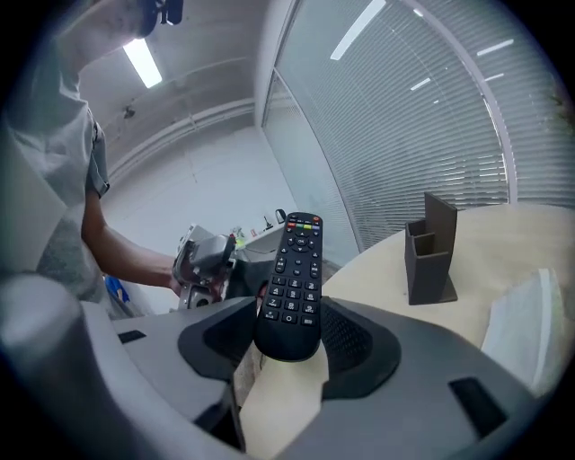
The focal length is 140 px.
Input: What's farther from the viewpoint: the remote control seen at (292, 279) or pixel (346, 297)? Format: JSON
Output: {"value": "pixel (346, 297)"}
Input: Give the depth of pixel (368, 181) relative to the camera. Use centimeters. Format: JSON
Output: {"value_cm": 80.6}
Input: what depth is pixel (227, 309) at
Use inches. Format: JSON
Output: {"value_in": 2.6}
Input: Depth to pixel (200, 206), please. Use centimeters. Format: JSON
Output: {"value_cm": 189.4}
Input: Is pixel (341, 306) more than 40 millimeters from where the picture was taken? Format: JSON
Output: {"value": true}
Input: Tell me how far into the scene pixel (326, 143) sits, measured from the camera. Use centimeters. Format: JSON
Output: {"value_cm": 96.6}
